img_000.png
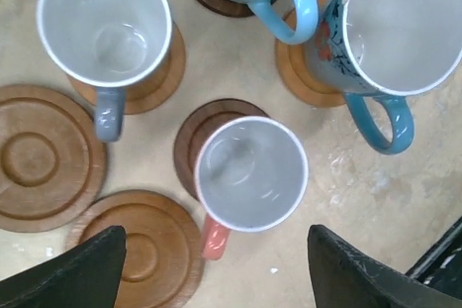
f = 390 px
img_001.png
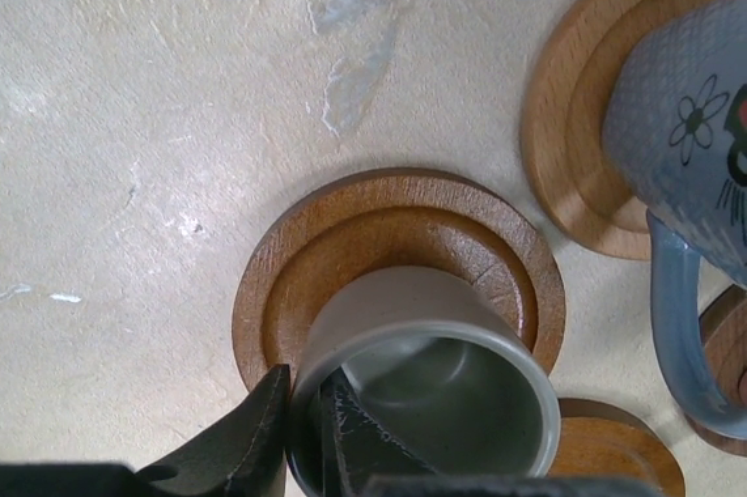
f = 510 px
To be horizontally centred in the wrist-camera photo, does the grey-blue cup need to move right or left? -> Left.
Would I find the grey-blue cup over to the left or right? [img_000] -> Left.
